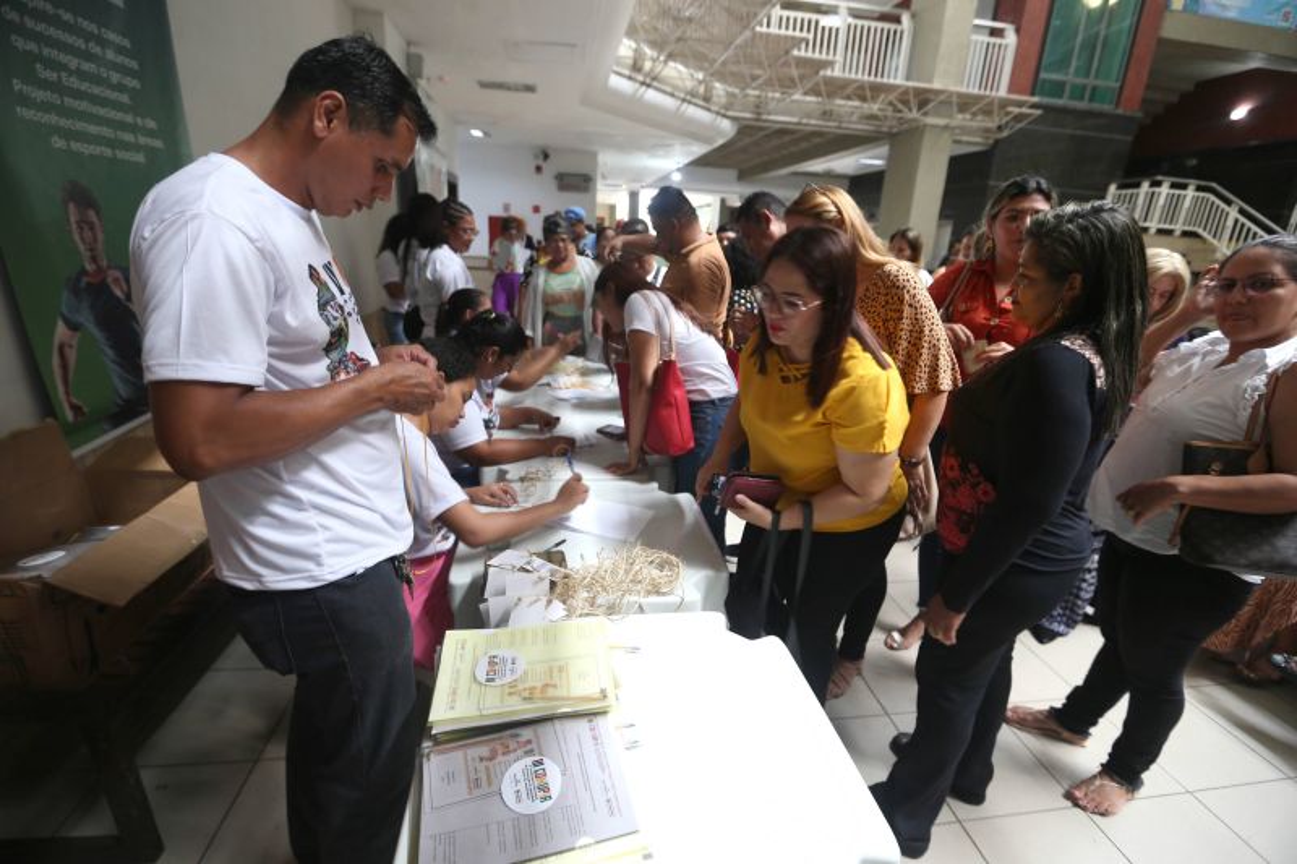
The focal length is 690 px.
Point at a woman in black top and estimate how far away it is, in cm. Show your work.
Location: (1017, 498)
Endpoints: (910, 853), (1104, 201)
Span in pixels = √((1104 − 910)² + (853 − 201)²) = 680 px
Real span ≈ 136.4 cm
Distance from the camera = focal length × real span ÷ span in pixels = 690 × 136.4 ÷ 680 = 138.4 cm
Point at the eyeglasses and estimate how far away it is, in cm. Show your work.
Location: (780, 300)
Endpoints: (753, 294), (821, 305)
Span in pixels = √((821 − 753)² + (305 − 294)²) = 69 px
Real span ≈ 14.9 cm
Distance from the camera = focal length × real span ÷ span in pixels = 690 × 14.9 ÷ 69 = 149.0 cm
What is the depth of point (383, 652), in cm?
127.8
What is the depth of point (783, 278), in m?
1.48
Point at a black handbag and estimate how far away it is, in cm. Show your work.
Location: (761, 590)
Endpoints: (754, 637), (801, 501)
Span in pixels = √((801 − 754)² + (637 − 501)²) = 144 px
Real span ≈ 36.9 cm
Distance from the camera = focal length × real span ÷ span in pixels = 690 × 36.9 ÷ 144 = 176.8 cm
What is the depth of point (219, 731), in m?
2.04
